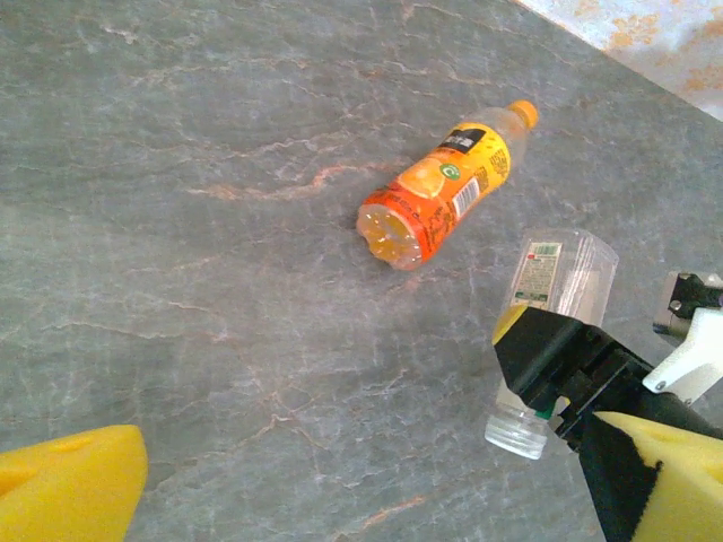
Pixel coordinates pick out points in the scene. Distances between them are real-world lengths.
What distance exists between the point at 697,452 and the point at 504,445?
0.261 m

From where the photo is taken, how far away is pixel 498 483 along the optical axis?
1.216ft

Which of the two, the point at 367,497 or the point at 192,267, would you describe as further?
the point at 367,497

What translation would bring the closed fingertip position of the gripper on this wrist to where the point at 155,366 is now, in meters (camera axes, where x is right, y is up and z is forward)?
(-0.128, -0.025, 0.185)

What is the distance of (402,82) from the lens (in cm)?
40.1

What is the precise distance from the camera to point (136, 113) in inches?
11.79

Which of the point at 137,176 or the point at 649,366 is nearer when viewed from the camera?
the point at 649,366

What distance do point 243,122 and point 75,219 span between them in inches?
5.24

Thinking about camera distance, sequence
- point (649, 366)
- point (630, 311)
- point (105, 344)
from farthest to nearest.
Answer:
point (630, 311) > point (105, 344) > point (649, 366)

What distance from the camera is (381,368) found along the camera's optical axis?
0.344 m

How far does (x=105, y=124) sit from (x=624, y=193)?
52.6 centimetres

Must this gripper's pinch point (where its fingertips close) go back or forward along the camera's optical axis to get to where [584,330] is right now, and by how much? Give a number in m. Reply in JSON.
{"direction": "forward", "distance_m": 0.162}

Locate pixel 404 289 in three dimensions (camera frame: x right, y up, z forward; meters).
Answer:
(0.040, -0.014, 0.365)

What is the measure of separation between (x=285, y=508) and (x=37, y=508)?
26.1cm

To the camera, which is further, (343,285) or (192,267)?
(343,285)

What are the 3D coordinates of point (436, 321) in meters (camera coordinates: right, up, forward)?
(0.067, -0.041, 0.372)

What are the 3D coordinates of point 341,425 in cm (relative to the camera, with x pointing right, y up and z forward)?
(-1.0, -11.1, 32.3)

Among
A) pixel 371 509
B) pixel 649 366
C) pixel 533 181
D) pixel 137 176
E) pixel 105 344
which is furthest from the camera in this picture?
pixel 533 181

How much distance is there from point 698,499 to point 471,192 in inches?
11.66

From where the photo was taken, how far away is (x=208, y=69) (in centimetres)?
32.6

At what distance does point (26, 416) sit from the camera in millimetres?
247

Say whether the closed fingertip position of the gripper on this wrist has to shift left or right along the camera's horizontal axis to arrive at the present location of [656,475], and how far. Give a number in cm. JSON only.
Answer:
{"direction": "right", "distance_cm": 4.7}

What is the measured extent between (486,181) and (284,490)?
0.889 ft

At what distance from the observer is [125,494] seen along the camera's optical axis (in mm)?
88

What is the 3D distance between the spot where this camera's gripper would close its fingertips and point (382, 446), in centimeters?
25.9

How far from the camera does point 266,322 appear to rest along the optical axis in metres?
0.313

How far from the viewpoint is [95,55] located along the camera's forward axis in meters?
0.295
